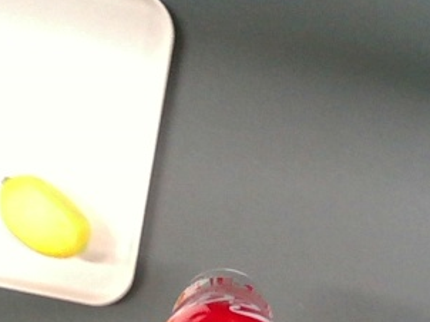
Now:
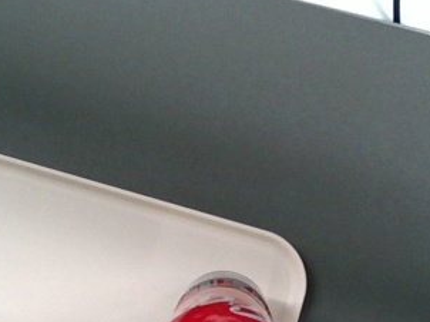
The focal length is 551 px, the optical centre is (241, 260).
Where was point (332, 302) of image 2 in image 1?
[195, 45]
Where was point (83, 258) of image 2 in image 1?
out of view
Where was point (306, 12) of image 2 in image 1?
out of view
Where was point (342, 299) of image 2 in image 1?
[203, 42]
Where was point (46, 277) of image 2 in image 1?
out of view
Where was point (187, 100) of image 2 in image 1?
out of view
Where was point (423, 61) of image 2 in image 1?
out of view
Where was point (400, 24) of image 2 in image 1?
out of view
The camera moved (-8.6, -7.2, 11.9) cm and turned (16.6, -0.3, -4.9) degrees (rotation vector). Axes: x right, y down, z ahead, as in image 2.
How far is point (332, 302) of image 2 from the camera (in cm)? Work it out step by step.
Same point in image 1: (195, 45)
Lens distortion: small
Corrected for the turn = (195, 45) rotated by (-16.6, 0.3, 4.9) degrees = (212, 212)
Disparity in x = 212 - 332 = -120 px
Pixels from centre = 212 - 241 = -29 px
Depth = (focal length * move right - pixels from centre * move ahead) / disparity = (551 * (-8.6) - (-29) * 11.9) / (-120) = (-4738.6 - (-345.1)) / (-120) = -4393.5 / (-120) = 36.6 cm
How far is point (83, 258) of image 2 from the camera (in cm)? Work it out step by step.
Same point in image 1: out of view, so can't triangulate
Depth by eye ~ 37.1 cm
